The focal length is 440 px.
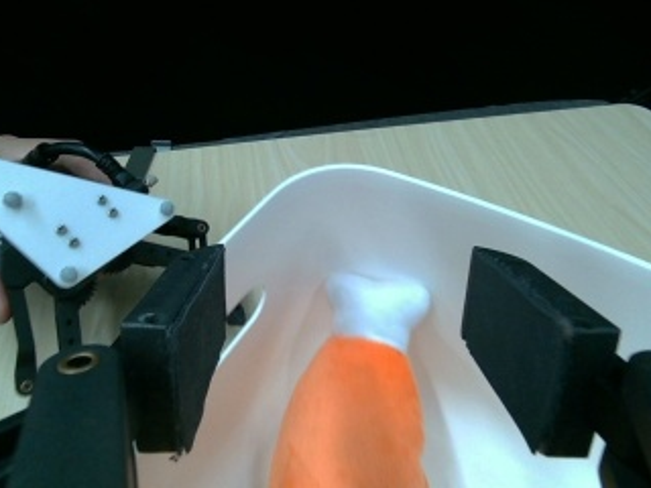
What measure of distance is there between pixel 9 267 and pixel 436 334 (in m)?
0.219

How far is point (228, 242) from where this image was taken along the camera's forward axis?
0.158m

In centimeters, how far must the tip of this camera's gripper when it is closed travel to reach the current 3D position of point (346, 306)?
10.8

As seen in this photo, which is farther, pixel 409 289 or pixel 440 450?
pixel 440 450

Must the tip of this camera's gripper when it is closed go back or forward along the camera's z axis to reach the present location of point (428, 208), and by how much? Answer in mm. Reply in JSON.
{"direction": "forward", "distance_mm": 73}

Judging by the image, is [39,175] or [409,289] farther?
[409,289]

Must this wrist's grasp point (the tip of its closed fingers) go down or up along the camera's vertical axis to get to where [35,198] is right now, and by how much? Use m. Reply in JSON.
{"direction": "up", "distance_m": 0.025}

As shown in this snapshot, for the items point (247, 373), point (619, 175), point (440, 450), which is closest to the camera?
point (247, 373)

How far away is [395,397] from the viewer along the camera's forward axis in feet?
0.635

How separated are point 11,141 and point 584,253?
11.28 inches

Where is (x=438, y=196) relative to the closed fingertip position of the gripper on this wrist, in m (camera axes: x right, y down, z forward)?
(0.042, -0.026, 0.067)

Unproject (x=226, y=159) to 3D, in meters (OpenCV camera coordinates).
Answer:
(-0.093, -0.079, 0.411)

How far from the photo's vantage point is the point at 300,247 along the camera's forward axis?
0.199 meters

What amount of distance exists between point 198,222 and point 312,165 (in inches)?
6.16

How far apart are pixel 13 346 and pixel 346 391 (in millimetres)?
238

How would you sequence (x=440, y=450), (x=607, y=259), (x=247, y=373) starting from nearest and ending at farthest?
1. (x=607, y=259)
2. (x=247, y=373)
3. (x=440, y=450)

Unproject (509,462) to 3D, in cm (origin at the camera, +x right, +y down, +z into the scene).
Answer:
(10.1, 12.0, 24.7)

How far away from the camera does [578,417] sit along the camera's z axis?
7.4cm

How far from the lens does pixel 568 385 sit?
0.072 meters

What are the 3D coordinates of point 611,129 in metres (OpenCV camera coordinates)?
(0.278, -0.112, 0.443)

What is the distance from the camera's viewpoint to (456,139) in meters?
0.431

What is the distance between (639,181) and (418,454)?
0.345 meters

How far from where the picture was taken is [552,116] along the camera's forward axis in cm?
45.5

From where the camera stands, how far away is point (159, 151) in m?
0.420

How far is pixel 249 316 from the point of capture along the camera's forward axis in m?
0.212

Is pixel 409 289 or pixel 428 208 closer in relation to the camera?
pixel 428 208

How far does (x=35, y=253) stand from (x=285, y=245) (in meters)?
0.103
